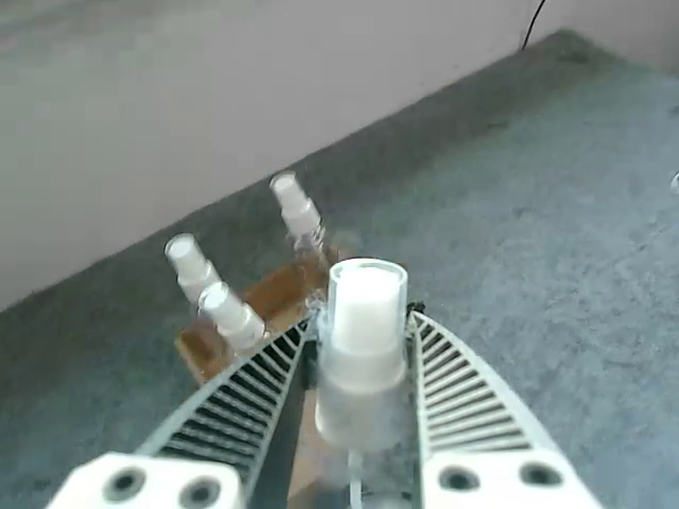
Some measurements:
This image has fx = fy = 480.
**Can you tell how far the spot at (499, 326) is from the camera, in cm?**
39.0 cm

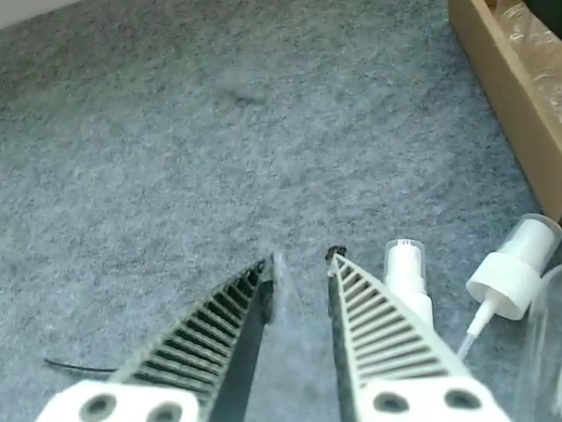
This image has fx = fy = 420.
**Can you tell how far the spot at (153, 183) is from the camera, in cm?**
26.9 cm

